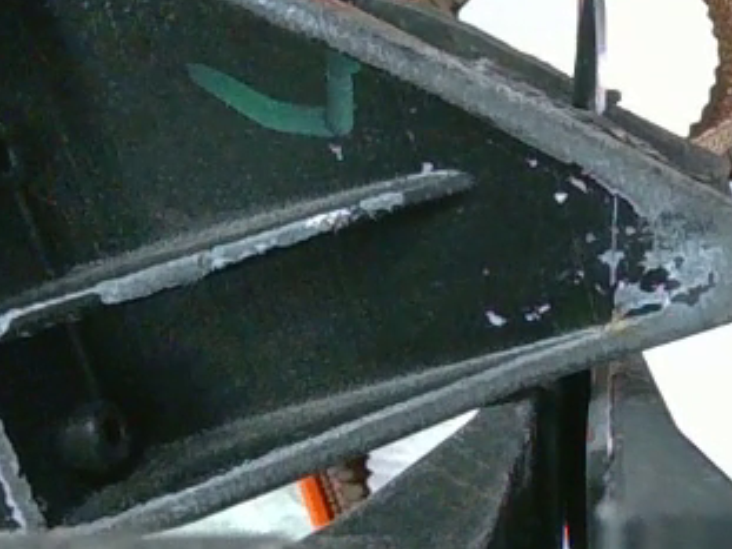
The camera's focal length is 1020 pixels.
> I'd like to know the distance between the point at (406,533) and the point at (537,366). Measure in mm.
34 millimetres
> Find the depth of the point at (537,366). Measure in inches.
4.4 inches
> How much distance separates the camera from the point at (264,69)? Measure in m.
0.109 metres
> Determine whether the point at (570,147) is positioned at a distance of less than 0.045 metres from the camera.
no
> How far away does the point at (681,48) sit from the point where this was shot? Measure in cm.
32.9 centimetres
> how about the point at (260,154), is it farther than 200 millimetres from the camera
no
